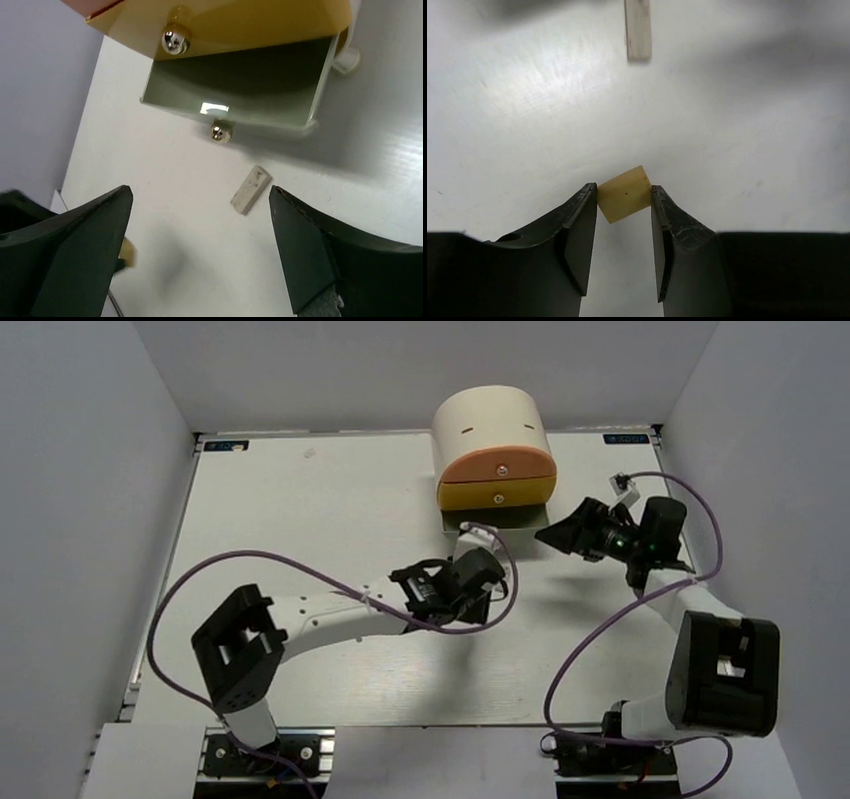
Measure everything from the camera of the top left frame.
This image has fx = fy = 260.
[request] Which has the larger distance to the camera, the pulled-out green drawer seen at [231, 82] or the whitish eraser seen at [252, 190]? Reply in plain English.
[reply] Given the pulled-out green drawer seen at [231, 82] and the whitish eraser seen at [252, 190], the farther one from the lens is the whitish eraser.
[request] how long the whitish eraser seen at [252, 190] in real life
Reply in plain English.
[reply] Based on the photo, the length of the whitish eraser seen at [252, 190] is estimated at 5.6 centimetres.
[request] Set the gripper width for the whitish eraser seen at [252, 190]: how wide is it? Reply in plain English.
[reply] The estimated width of the whitish eraser seen at [252, 190] is 2.3 centimetres.
